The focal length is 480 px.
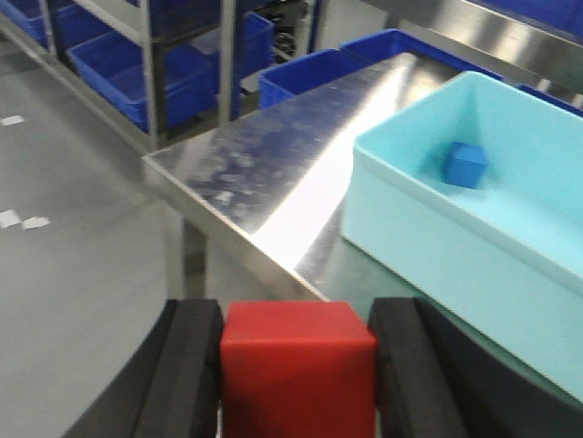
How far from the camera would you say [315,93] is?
641 mm

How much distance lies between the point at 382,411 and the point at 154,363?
4.8 cm

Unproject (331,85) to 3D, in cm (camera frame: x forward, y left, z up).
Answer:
(66.7, -5.7, 18.9)

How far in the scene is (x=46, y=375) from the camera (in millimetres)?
1095

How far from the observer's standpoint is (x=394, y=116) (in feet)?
1.38

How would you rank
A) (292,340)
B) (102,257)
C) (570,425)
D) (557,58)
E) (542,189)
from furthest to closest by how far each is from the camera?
1. (102,257)
2. (557,58)
3. (542,189)
4. (292,340)
5. (570,425)

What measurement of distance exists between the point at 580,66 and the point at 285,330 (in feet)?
2.30

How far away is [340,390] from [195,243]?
476 millimetres

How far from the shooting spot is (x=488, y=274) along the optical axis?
34.5 centimetres

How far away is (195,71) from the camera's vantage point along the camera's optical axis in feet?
4.96

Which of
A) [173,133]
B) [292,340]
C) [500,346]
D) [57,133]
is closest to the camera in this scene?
[292,340]

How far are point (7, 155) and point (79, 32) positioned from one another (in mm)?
582

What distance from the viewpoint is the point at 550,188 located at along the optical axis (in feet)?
1.67

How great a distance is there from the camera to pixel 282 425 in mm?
109

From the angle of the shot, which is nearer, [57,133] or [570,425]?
[570,425]

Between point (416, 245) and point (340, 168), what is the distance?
0.17 meters

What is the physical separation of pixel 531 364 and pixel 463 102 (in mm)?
285

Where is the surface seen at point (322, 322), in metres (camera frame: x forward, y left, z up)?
(0.115, -0.008, -0.025)

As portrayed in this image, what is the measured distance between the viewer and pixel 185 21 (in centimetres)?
127.2

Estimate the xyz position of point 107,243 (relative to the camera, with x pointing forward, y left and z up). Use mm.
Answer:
(1392, 533, -69)

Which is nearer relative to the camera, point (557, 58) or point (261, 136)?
point (261, 136)

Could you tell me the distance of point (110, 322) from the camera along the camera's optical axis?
1.21 meters

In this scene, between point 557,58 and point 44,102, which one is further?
point 44,102
